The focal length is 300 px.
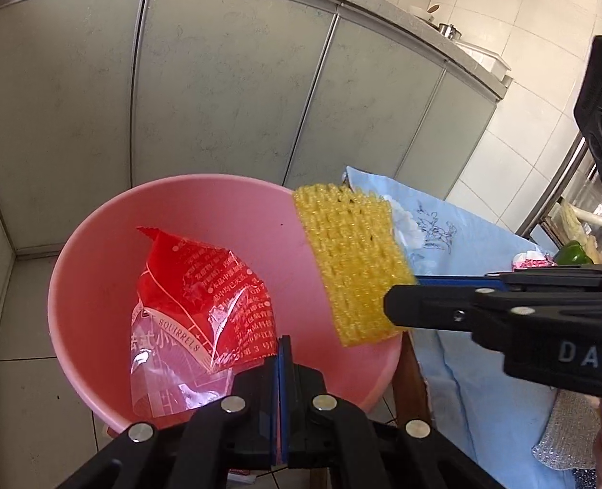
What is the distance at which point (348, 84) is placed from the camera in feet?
2.14

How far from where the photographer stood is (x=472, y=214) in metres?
0.38

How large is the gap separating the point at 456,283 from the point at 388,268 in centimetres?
3.4

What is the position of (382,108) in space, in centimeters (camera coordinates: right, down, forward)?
(22.8, -37.8, 73.9)

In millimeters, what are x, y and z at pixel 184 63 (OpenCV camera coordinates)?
(-220, -364, 475)

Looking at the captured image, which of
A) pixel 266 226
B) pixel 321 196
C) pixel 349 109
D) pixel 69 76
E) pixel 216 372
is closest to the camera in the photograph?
pixel 216 372

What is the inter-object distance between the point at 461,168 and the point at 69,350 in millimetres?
1294

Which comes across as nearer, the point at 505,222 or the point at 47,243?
the point at 47,243

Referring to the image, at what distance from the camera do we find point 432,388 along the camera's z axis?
15.1 cm

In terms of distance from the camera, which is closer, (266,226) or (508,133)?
(266,226)

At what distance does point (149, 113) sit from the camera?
514mm

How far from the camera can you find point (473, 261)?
1.003 feet

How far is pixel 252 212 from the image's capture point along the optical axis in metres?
0.27

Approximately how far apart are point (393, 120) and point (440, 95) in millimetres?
198

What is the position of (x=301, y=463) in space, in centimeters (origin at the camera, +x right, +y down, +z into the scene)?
(0.1, 5.7, 6.2)

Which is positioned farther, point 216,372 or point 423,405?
point 423,405

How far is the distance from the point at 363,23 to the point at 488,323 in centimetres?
71.9

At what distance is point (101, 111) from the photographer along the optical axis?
1.494ft

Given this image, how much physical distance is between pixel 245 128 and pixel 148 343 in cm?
61.0

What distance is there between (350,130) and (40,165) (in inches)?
30.50

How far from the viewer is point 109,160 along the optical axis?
0.54 metres

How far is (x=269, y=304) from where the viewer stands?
11.8 centimetres

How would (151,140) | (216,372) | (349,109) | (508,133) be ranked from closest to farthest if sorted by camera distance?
(216,372) < (151,140) < (349,109) < (508,133)
